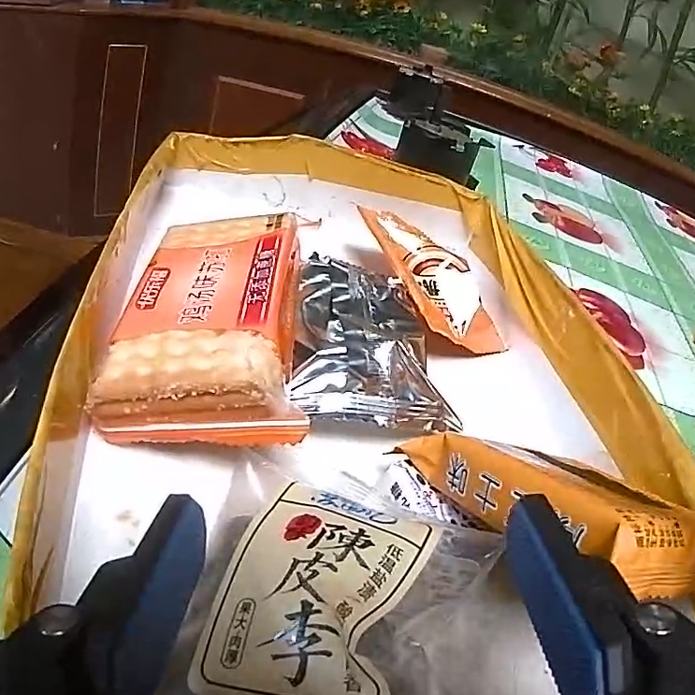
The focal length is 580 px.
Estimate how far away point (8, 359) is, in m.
0.192
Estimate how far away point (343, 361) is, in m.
0.190
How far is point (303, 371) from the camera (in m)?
0.189
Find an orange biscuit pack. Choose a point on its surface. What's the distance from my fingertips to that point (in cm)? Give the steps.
Where the fingertips would meet: pixel (356, 502), depth: about 13.1 cm
Orange biscuit pack: pixel (442, 286), depth: about 26.9 cm
Ahead = object depth - fingertip depth = 26.9 - 13.1 = 13.8 cm
Right of the fingertips: about 4.1 cm
Down from the fingertips: about -6.6 cm
Straight-line distance = sqrt(ahead^2 + right^2 + down^2) = sqrt(13.8^2 + 4.1^2 + (-6.6)^2) = 15.8 cm
